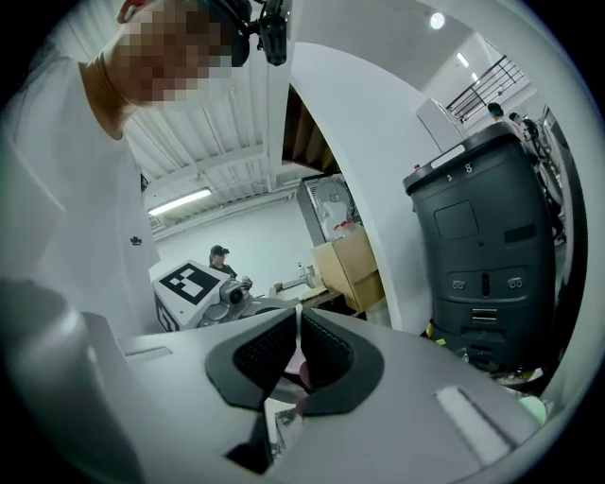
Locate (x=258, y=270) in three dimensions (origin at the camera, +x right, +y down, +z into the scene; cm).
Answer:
(-100.6, 70.4, 317.8)

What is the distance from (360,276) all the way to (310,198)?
3.625 ft

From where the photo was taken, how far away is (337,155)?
777 mm

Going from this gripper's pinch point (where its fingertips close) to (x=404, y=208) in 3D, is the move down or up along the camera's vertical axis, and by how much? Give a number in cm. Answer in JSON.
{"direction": "up", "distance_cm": 24.0}

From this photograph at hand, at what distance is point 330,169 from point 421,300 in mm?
2301

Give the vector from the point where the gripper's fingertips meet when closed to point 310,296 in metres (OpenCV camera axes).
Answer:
(0.066, 0.339, 0.853)

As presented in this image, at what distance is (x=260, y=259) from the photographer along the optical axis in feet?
10.598

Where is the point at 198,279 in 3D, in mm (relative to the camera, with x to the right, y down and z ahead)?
(-120, 45, 141)

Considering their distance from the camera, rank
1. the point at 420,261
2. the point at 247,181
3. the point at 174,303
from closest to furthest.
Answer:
the point at 174,303 < the point at 420,261 < the point at 247,181

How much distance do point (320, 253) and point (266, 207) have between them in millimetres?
2812

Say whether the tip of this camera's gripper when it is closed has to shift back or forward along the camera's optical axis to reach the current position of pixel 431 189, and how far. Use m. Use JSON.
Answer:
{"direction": "forward", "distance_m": 0.311}

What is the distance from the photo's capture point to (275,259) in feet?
10.755

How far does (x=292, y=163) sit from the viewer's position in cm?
224.6

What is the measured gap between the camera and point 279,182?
286.9cm

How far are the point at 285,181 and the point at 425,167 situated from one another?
9.354 feet

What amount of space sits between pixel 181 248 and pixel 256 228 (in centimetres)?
203.9

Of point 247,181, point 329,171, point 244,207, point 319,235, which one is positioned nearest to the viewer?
point 319,235

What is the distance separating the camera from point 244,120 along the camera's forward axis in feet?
4.517

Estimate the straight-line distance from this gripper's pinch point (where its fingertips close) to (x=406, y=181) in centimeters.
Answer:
64.9

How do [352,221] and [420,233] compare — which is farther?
[352,221]

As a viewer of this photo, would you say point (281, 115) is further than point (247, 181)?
No

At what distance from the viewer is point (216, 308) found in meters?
0.135

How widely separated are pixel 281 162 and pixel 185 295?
7.994 feet

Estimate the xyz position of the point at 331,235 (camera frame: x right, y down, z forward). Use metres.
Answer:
(0.321, -0.050, 1.548)

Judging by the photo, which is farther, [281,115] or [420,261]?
[281,115]

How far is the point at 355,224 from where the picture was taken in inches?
48.04

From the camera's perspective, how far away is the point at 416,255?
69.9cm
